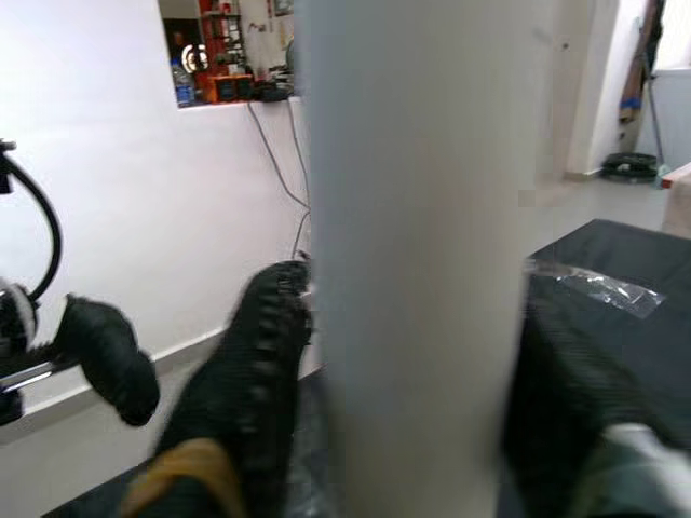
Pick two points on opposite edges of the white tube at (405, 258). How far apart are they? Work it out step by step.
Real size ≈ 2.9 cm
Endpoints: (315, 258), (522, 258)
Size in pixels = 522 − 315 = 207 px
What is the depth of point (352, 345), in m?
0.065
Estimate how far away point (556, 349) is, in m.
0.063
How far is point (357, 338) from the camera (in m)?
0.064
